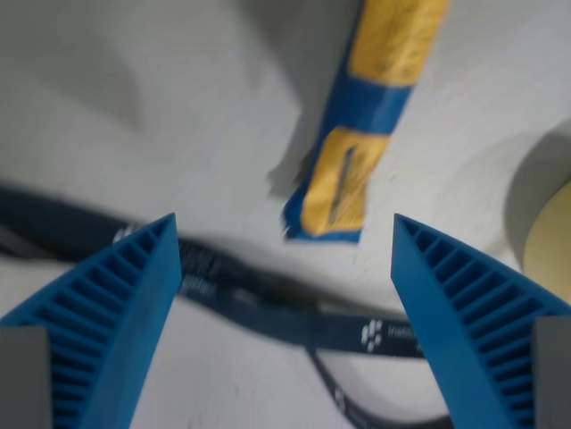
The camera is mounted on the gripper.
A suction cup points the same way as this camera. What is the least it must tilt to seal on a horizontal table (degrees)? around 22°
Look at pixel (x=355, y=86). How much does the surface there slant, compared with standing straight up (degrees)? around 49°
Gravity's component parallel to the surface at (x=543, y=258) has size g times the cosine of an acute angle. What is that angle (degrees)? around 72°
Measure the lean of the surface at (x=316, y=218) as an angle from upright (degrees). around 69°
